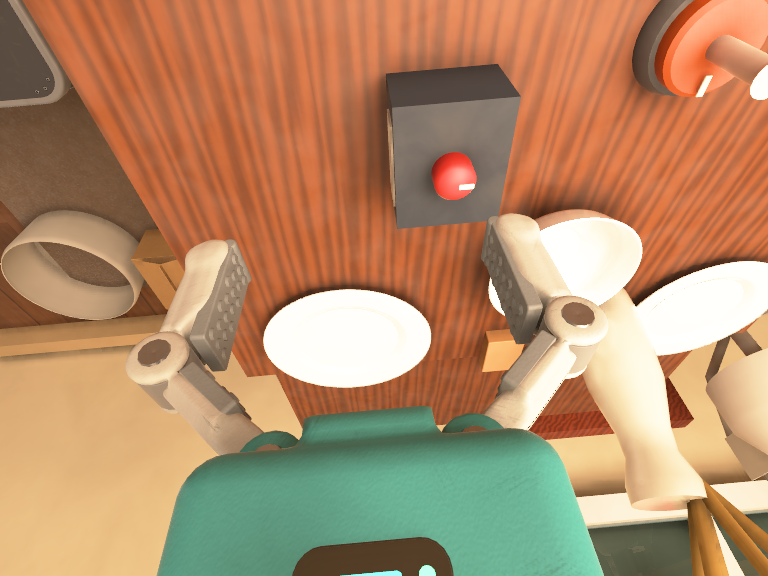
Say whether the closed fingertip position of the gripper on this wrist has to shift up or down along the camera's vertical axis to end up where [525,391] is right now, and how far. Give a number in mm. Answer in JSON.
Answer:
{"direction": "down", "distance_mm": 32}

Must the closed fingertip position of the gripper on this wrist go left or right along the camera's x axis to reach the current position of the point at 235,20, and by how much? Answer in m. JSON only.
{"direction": "left", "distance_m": 0.113}

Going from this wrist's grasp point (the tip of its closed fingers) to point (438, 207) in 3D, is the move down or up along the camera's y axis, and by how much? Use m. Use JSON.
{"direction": "up", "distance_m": 0.064}

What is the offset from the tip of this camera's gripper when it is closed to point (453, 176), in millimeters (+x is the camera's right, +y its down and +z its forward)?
(63, -79, 215)

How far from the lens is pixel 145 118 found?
37.5cm

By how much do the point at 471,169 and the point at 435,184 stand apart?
32mm

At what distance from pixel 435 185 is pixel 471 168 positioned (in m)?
0.032

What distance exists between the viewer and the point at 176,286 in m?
1.400

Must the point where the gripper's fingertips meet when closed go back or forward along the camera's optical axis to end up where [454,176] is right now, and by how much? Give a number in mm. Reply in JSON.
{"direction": "forward", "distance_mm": 215}

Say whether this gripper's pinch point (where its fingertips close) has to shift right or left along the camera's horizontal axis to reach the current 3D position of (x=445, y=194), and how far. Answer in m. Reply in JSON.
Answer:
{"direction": "right", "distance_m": 0.058}

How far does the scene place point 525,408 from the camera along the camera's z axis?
78 millimetres

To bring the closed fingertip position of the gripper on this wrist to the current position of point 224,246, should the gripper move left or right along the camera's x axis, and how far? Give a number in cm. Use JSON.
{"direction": "left", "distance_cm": 3.7}

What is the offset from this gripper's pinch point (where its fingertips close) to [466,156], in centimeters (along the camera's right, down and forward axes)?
(7.6, -10.0, 22.7)

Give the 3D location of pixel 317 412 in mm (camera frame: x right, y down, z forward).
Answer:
(-143, 268, 873)

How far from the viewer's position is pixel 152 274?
1.376 metres

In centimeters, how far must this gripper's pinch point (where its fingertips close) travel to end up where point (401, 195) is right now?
26.5

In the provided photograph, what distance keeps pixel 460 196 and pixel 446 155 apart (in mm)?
36

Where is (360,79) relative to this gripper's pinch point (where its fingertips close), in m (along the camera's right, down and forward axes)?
(-0.015, -0.174, 0.243)

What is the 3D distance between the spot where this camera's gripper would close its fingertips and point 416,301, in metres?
0.478

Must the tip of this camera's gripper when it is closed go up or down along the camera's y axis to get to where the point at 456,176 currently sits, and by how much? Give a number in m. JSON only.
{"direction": "up", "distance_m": 0.079}
